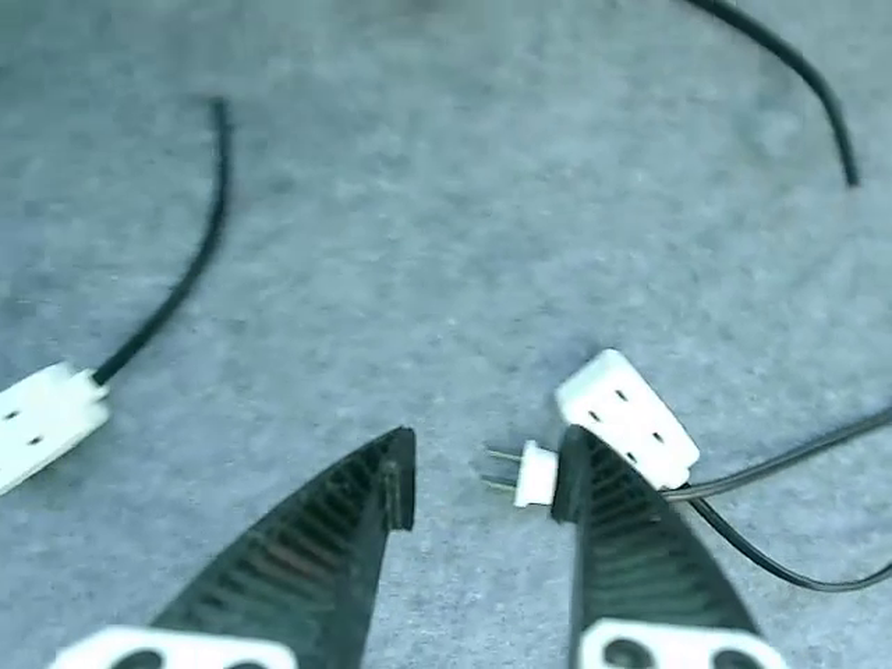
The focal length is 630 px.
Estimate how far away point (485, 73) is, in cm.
20.6
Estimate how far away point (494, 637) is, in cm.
26.2
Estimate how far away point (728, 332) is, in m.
0.232
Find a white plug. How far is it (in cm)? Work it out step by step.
Location: (50, 410)
Opposite edges: (15, 385), (61, 454)
Size in pixels = √((61 − 15)² + (454 − 385)²) = 83 px
Real size ≈ 2.9 cm
Distance from the camera = focal length × real size ÷ size in pixels = 630 × 2.9 ÷ 83 = 22.0 cm
